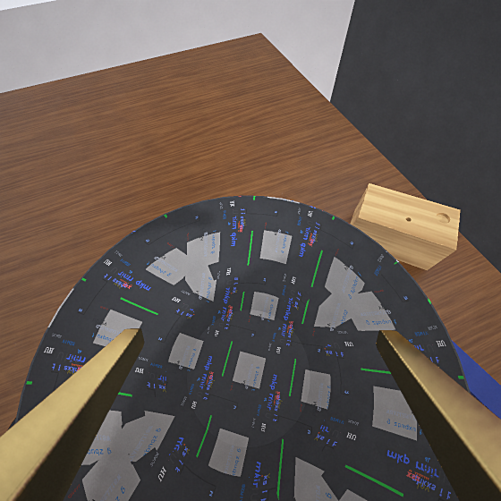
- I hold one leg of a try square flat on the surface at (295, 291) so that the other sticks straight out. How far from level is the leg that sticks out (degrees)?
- roughly 41 degrees
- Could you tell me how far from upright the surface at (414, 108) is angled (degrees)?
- roughly 0 degrees
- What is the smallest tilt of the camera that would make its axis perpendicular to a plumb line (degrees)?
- roughly 61 degrees
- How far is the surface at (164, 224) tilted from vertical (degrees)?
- roughly 9 degrees
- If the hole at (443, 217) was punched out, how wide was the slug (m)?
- roughly 0.012 m
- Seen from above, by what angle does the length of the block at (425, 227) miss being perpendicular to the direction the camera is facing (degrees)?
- roughly 25 degrees
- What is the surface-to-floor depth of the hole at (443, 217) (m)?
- roughly 0.003 m
